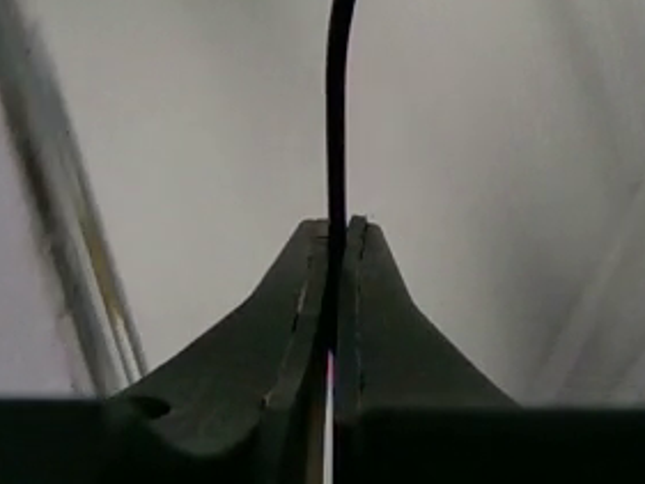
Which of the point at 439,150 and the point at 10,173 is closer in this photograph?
the point at 439,150

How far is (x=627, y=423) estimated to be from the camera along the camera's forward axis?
0.111ft

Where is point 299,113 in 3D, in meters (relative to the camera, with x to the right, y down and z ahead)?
(-0.008, -0.047, 0.324)

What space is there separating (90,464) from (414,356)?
0.06 meters

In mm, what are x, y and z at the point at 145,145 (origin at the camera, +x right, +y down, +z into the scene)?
(-71, -40, 369)

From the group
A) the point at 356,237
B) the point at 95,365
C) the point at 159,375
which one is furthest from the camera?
the point at 95,365

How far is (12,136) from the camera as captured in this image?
1.351 ft

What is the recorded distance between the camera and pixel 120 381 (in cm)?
39.7

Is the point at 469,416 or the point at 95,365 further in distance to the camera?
the point at 95,365

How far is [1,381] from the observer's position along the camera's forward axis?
1.434 ft

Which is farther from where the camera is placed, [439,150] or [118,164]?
[118,164]

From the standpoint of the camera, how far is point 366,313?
0.10 metres

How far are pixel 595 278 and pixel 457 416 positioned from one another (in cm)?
25.2

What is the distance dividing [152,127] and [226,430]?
30.8 centimetres

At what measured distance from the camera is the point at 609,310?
273 mm

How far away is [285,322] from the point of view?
0.10 m

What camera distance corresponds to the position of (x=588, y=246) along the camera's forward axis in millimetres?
273

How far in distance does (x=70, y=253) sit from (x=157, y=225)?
0.05 metres

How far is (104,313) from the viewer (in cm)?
39.7

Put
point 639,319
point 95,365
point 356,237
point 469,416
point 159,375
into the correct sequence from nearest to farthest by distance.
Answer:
point 469,416 → point 159,375 → point 356,237 → point 639,319 → point 95,365

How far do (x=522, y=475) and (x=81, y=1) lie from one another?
14.88 inches

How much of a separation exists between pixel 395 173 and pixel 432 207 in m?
0.02

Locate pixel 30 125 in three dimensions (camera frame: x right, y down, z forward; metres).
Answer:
(-0.129, -0.053, 0.405)
